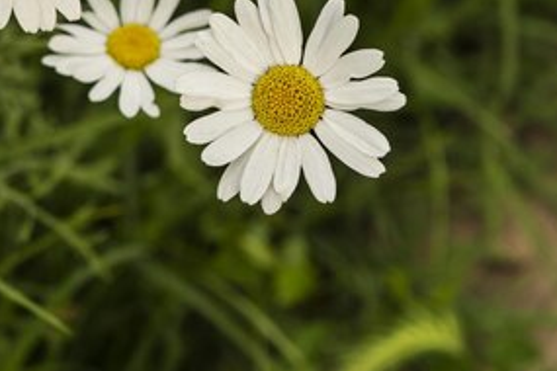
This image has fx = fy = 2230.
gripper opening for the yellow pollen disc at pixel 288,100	1.2 centimeters.
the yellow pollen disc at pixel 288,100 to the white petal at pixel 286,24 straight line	1.3 centimeters.
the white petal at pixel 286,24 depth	36.9 centimeters.
